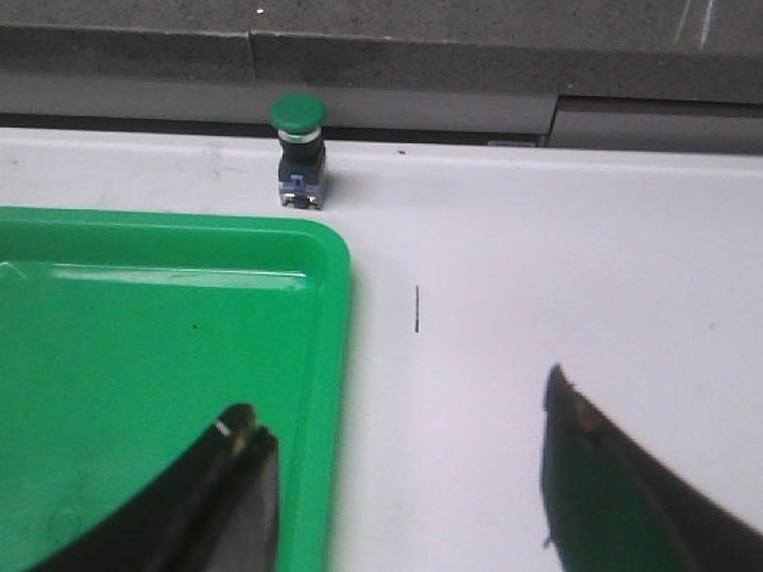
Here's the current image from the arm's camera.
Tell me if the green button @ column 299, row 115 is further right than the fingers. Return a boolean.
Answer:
False
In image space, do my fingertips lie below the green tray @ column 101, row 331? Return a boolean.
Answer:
True.
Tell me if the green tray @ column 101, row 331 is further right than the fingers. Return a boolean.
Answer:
False
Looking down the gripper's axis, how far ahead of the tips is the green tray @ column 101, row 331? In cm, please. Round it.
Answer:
29 cm.
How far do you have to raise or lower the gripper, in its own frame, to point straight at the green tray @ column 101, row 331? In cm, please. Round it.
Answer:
Down by 12 cm.
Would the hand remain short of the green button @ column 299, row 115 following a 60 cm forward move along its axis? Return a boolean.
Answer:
False
